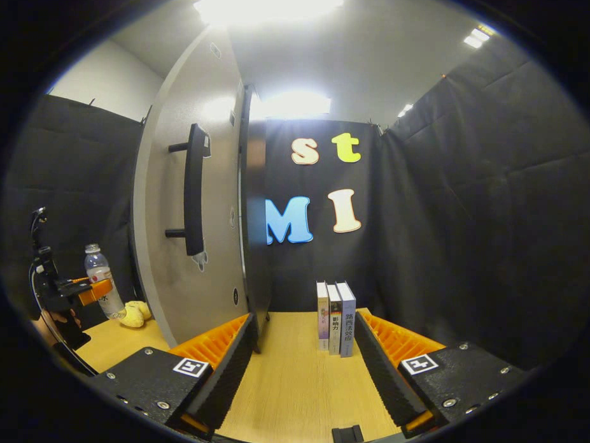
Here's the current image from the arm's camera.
How far are the surface at (351, 239) and the surface at (381, 267) from each other? Answer: 23.4 cm
Who is nearer to the camera, the surface at (355, 203) or the surface at (221, 125)? Answer: The surface at (221, 125)
How far does the camera sit from the surface at (381, 267)? Answer: 98.8 cm
How far is the surface at (351, 239) beyond the surface at (234, 187) as seen from the camera? Answer: 61.4 cm
How far does the camera sit from the surface at (171, 194)? Answer: 17.2 cm
Can you tell how far the surface at (190, 314) is from the camera? Answer: 17.9 cm
